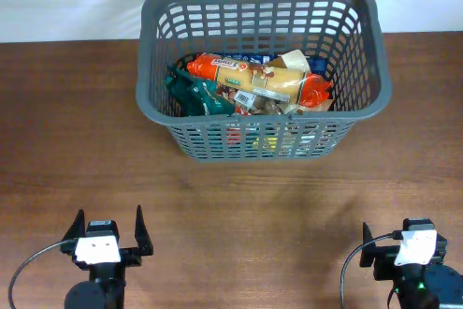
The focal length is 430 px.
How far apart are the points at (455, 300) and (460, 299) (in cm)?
0.8
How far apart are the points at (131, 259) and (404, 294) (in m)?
0.452
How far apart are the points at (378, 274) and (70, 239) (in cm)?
52.5
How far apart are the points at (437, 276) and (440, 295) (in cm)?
3.0
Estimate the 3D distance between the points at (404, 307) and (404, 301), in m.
0.010
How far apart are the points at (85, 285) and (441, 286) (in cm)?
49.8
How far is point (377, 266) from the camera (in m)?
0.722
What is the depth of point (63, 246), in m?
0.697
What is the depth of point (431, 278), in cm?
60.3
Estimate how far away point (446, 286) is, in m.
0.594
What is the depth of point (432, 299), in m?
0.596
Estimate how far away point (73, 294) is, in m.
0.598
